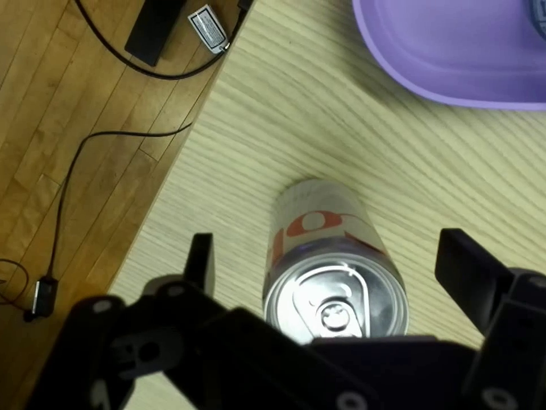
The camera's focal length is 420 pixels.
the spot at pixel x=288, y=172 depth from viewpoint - 10 in
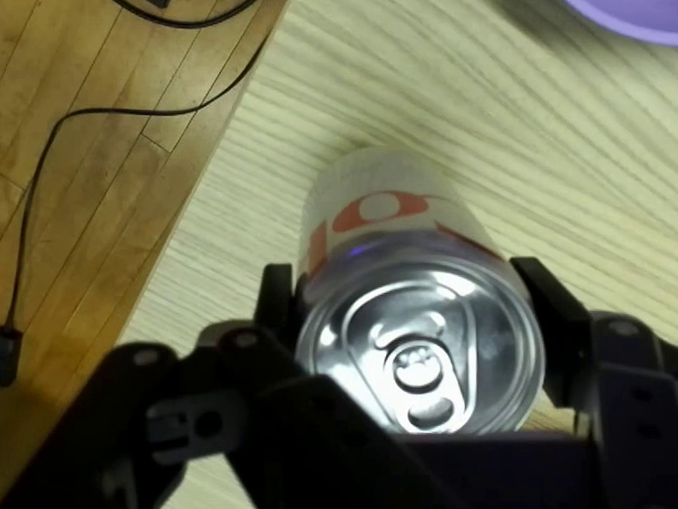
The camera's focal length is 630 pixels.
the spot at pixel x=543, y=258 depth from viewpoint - 10 in
